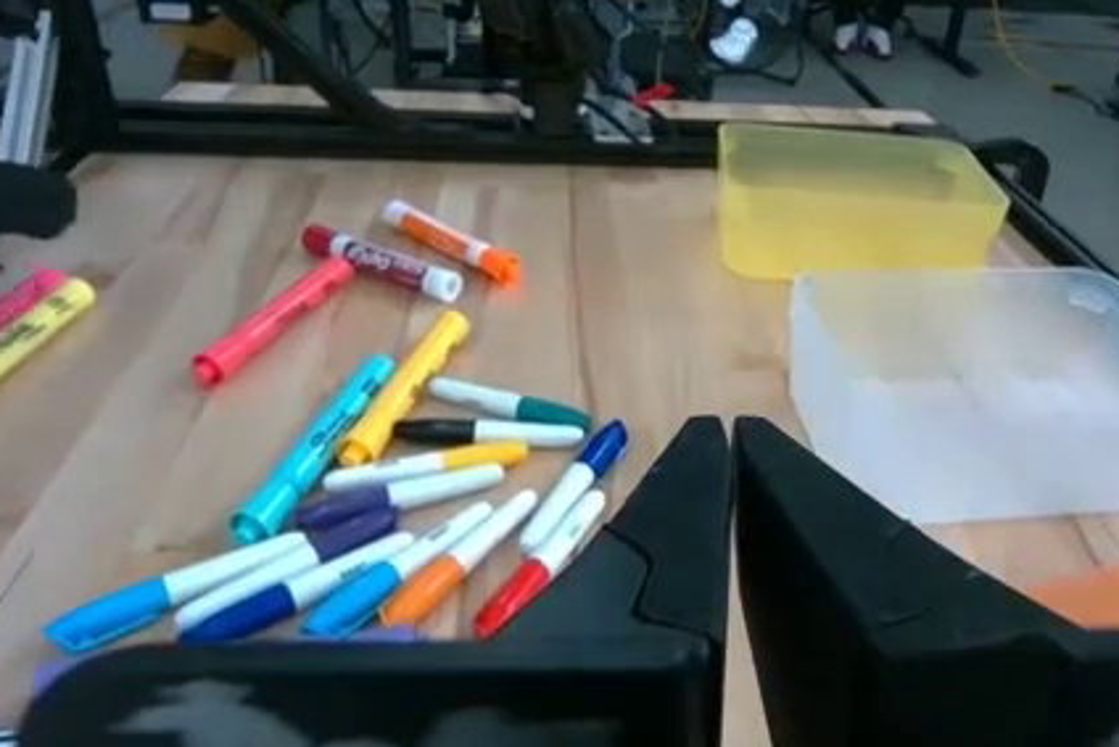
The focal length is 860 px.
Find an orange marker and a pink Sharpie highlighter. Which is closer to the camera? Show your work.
Orange marker: pixel (418, 597), depth ≈ 31.9 cm
Pink Sharpie highlighter: pixel (30, 291), depth ≈ 46.3 cm
Depths: 31.9 < 46.3
Closer to the camera: orange marker
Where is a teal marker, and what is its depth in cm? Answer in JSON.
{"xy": [259, 518], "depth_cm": 33.8}
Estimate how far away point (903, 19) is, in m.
4.675
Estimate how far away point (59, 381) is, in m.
0.423
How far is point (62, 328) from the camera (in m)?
0.460
